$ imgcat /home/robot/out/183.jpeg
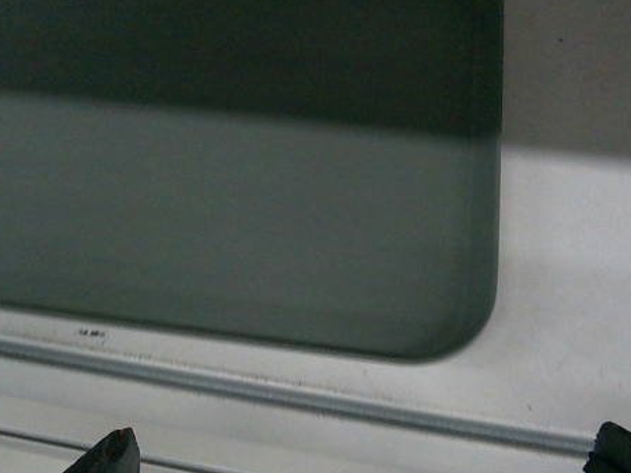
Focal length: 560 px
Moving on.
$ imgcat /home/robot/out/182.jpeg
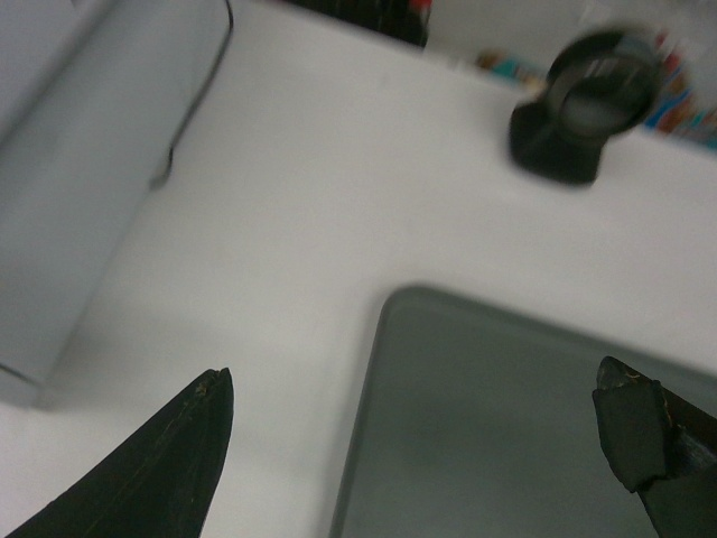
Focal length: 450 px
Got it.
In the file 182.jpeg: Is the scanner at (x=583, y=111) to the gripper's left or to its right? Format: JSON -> {"answer": "right"}
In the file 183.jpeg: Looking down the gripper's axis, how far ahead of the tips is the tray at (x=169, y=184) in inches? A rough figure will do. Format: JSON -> {"answer_in": 7}
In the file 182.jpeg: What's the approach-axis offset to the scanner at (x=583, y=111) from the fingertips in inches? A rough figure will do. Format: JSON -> {"answer_in": 13}
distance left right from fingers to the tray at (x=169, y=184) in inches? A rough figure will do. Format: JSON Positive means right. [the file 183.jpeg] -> {"right_in": -3}
